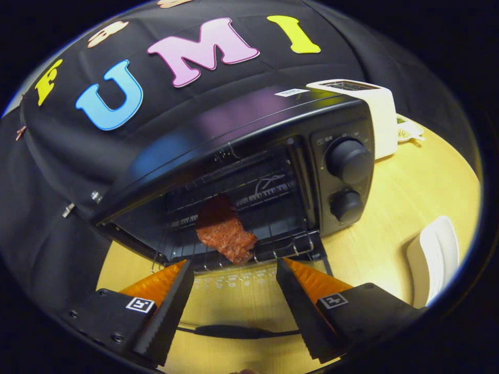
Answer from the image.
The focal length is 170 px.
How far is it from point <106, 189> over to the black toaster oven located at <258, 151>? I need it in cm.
84.7 cm

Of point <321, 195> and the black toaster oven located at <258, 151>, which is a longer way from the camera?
point <321, 195>

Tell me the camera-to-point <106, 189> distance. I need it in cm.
60.2 cm

